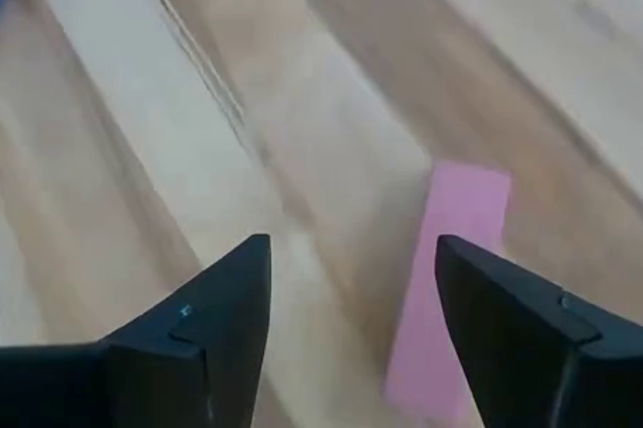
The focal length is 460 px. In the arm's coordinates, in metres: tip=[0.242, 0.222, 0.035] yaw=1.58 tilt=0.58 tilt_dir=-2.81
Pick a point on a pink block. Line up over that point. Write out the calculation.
Pink block: at (426, 321)
Spot straight below the gripper: (381, 255)
Gap right in the image ≈ 0.014 m
Gap up in the image ≈ -0.020 m
Image right, in the arm's axes = (cos(yaw), sin(yaw)) = (cos(1.58), sin(1.58)) = (-0.009, 1.000)
Image up, in the arm's axes = (-sin(yaw), cos(yaw)) = (-1.000, -0.009)
Move = gap right · image right + gap up · image up = 0.014 · (-0.009, 1.000) + (-0.020) · (-1.000, -0.009) = (0.020, 0.014) m
New position = tip + move = (0.242, 0.222) + (0.020, 0.014) = (0.262, 0.236) m
Distance to move = √(0.020² + 0.014²) = 0.024 m
Lined up already (within 0.02 m)? 0.024 ≥ 0.02, so no
